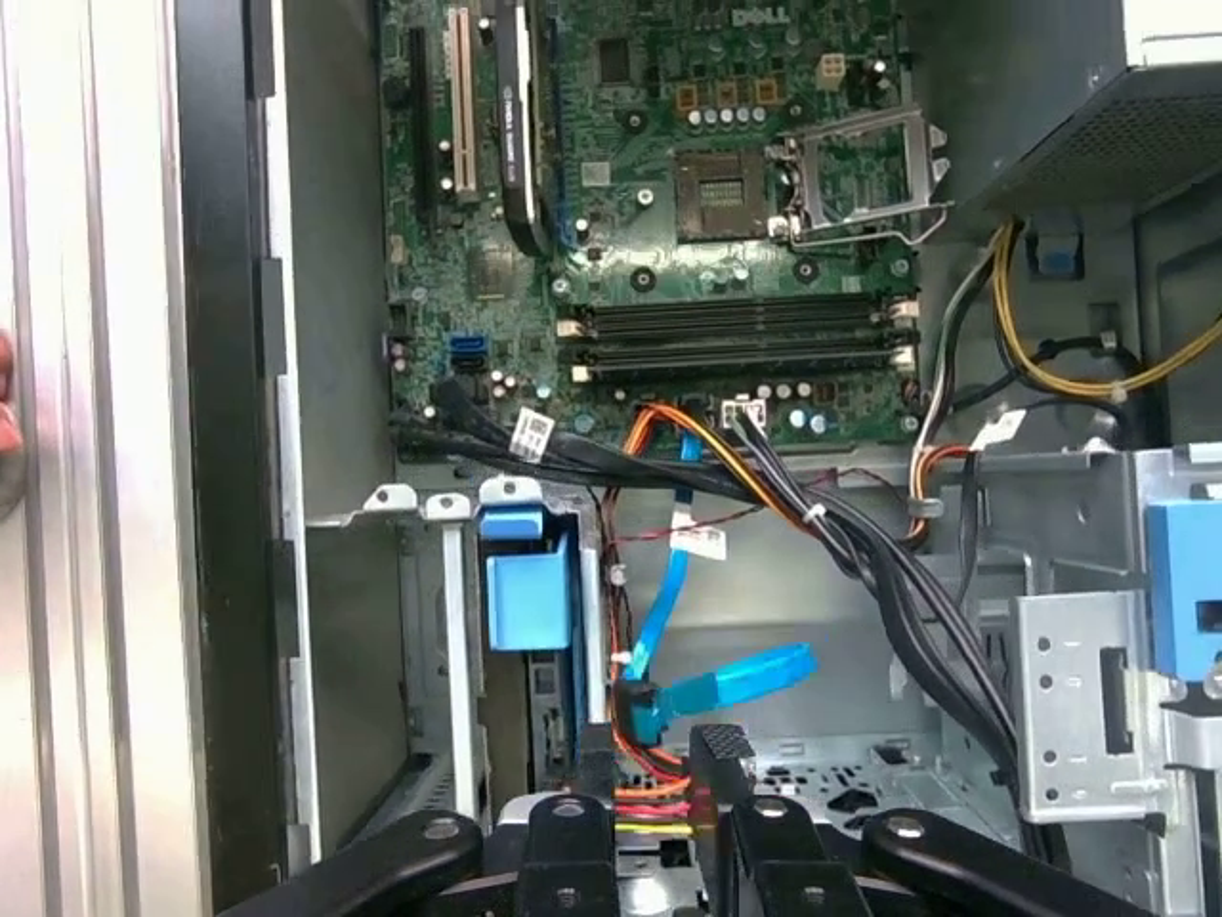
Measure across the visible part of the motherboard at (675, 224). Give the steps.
Physical span ≈ 23.4 cm
Opposite edges: (388, 224), (900, 224)
Span in pixels = 900 - 388 = 512 px
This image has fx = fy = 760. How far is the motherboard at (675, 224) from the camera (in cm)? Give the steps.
Depth = focal length × physical span / span in pixels = 760 × 23.4 / 512 = 34.7 cm
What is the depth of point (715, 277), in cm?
35.1
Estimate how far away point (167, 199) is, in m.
0.38
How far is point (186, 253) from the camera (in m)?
0.20
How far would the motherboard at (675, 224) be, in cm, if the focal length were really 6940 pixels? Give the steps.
Depth = focal length × physical span / span in pixels = 6940 × 23.4 / 512 = 317.2 cm
